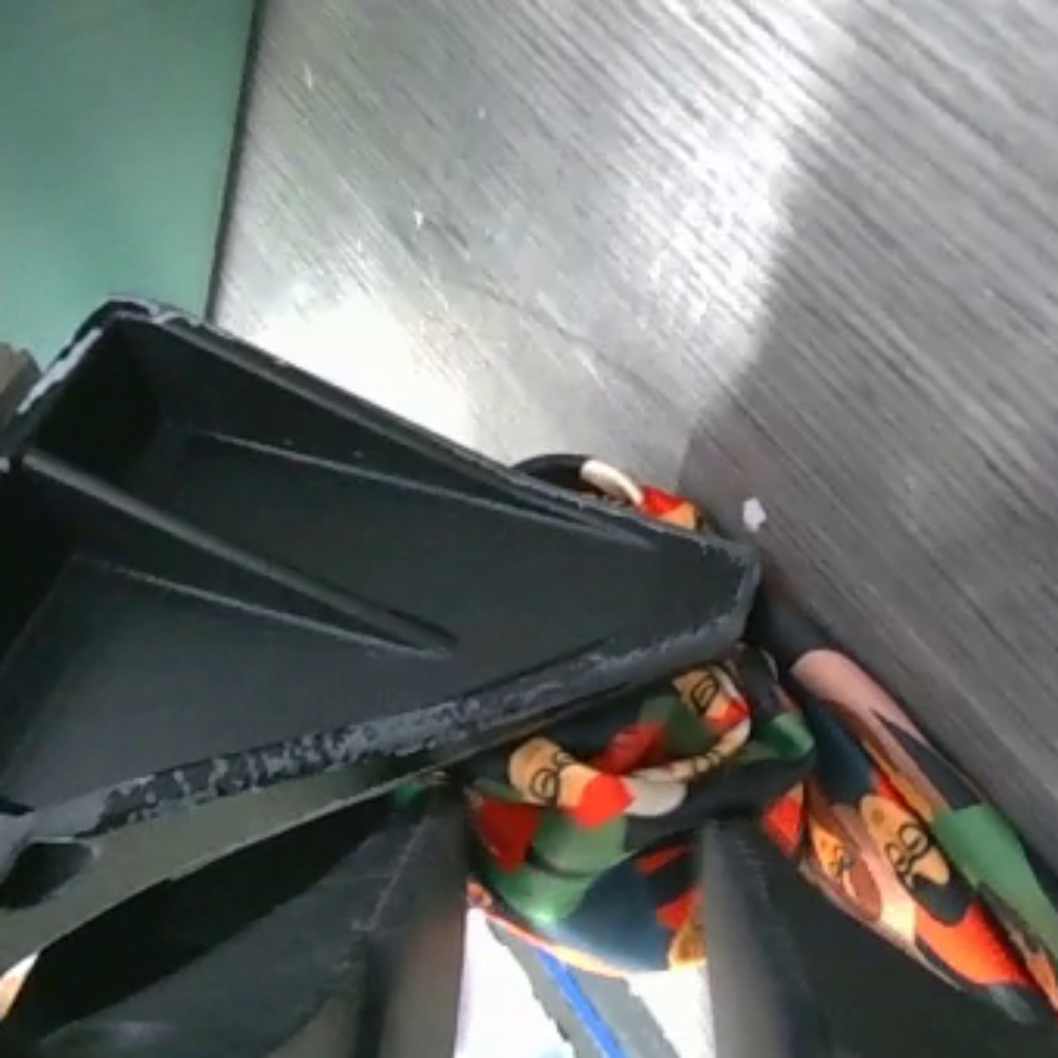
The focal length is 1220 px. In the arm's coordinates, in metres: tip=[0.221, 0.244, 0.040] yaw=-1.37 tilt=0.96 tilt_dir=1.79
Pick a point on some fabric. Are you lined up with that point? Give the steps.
Fabric: pixel (782, 735)
Where the gripper would land if lowered vertically: (784, 704)
Gap right in the image ≈ 0.009 m
Gap up in the image ≈ 0.010 m (as if seen from straight overhead; perspective puts the point's pixel below the landing spot)
Image right, in the arm's axes = (cos(yaw), sin(yaw)) = (cos(-1.37), sin(-1.37)) = (0.199, -0.980)
Image up, in the arm's axes = (-sin(yaw), cos(yaw)) = (0.980, 0.199)
Move = gap right · image right + gap up · image up = 0.009 · (0.199, -0.980) + 0.010 · (0.980, 0.199) = (0.012, -0.007) m
Goal = tip + move = (0.221, 0.244) + (0.012, -0.007) = (0.233, 0.237) m
Distance to move = √(0.012² + (-0.007)²) = 0.014 m
Lined up (within 0.02 m)? 0.014 < 0.02, so yes
